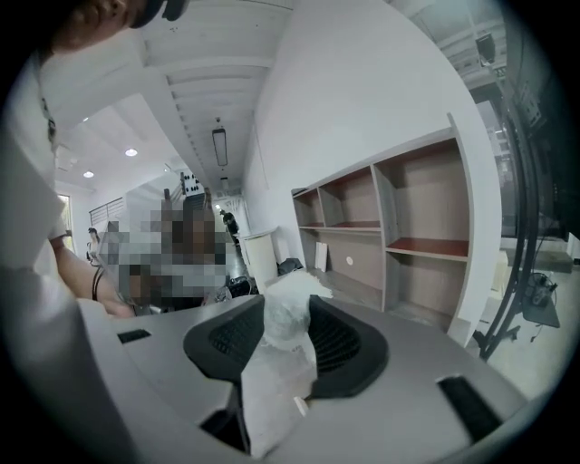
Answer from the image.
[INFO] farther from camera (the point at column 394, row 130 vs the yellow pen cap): Not in frame.
[INFO] the crumpled white wad depth: 0.3ft.
